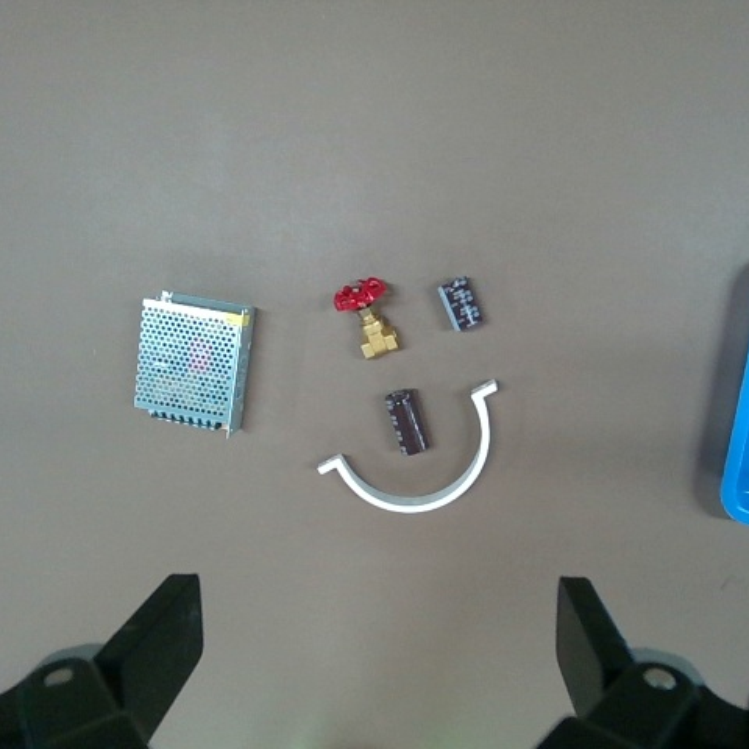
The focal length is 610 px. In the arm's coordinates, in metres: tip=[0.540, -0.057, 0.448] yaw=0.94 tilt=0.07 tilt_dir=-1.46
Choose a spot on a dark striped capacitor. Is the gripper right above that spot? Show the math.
Dark striped capacitor: at (403, 401)
Where the gripper would land: (429, 381)
Gap right in the image ≈ -0.026 m
Gap up in the image ≈ -0.017 m
Image right, in the arm's axes = (cos(yaw), sin(yaw)) = (cos(0.94), sin(0.94)) = (0.590, 0.808)
Image up, in the arm's axes = (-sin(yaw), cos(yaw)) = (-0.808, 0.590)
Move = gap right × image right + gap up × image up = -0.026 × (0.590, 0.808) + (-0.017) × (-0.808, 0.590) = (-0.002, -0.031) m
Target = tip + move = (0.540, -0.057) + (-0.002, -0.031) = (0.538, -0.088) m
Length of the move = √((-0.002)² + (-0.031)²) = 0.031 m
Lined up (within 0.02 m)? 0.031 ≥ 0.02, so no
